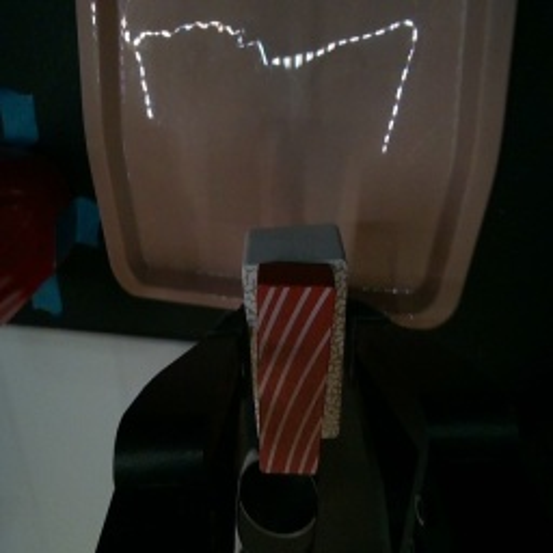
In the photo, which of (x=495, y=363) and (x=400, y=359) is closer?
(x=400, y=359)

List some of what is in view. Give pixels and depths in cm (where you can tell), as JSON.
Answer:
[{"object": "plate", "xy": [281, 154], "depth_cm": 19.9}, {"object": "sushi salmon", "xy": [301, 357]}]

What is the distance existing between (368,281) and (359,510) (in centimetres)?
14.7

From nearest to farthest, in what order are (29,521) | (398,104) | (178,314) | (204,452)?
(204,452) < (398,104) < (178,314) < (29,521)

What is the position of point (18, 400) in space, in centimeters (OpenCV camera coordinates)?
(-23.0, 8.3, 29.7)

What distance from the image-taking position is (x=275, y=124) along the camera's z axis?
0.195 meters

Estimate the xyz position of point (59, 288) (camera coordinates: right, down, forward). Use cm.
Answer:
(-16.2, 0.8, 25.0)

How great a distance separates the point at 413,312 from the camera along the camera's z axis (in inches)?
8.16

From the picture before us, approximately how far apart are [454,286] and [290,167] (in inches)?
4.32

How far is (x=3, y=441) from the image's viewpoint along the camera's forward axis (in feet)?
1.038

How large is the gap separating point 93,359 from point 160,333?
2.59 inches

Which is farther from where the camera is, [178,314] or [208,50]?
[178,314]

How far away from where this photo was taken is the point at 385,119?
0.185 metres

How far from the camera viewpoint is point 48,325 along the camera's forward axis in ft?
0.860

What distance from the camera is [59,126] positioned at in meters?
0.214

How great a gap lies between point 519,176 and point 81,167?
262 millimetres

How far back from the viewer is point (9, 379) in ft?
0.952

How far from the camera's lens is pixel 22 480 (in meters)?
0.327
